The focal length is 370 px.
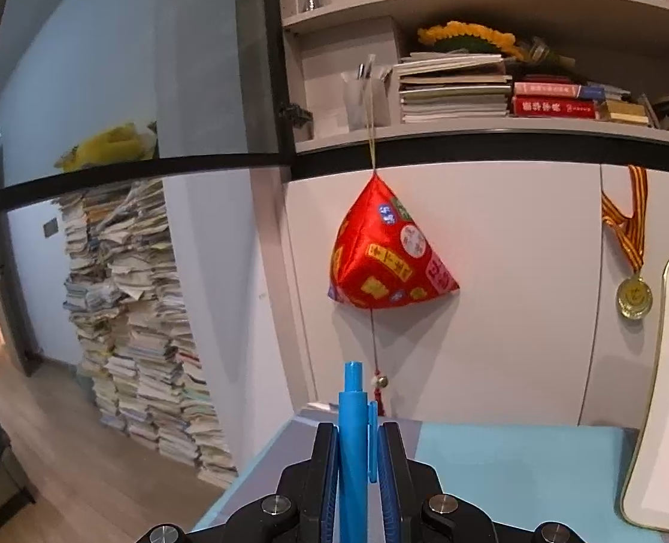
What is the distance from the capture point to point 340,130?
66.4cm

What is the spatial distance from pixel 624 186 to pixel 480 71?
0.954 feet

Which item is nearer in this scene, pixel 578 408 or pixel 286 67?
pixel 578 408

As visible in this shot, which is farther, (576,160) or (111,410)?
(111,410)

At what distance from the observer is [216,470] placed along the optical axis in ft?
3.228

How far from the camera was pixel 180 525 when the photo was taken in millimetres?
802

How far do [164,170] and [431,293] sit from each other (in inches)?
15.82

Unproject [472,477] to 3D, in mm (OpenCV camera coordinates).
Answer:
(133, 195, 297)

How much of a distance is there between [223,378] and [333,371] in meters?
0.248

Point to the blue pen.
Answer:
(352, 534)

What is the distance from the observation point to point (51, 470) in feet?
3.422

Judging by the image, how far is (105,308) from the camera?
1.068m

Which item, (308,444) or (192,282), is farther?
(192,282)

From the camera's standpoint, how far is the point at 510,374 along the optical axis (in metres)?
0.543

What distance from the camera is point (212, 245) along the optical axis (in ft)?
2.162

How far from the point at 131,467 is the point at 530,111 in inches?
60.33

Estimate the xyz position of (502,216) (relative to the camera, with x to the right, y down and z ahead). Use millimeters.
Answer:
(243, -89, 499)

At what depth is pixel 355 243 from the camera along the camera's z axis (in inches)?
18.47
